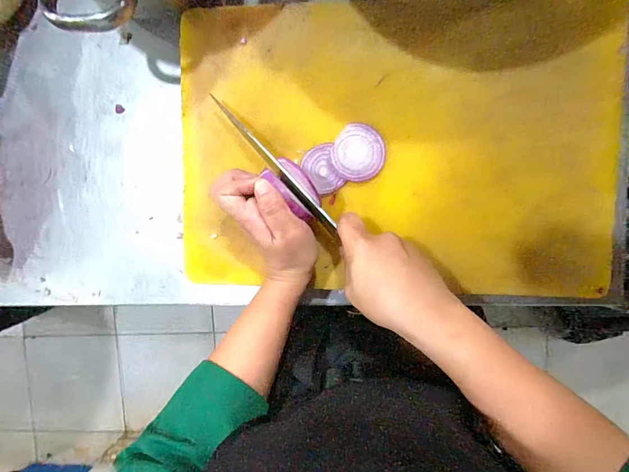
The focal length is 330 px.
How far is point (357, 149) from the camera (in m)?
0.347
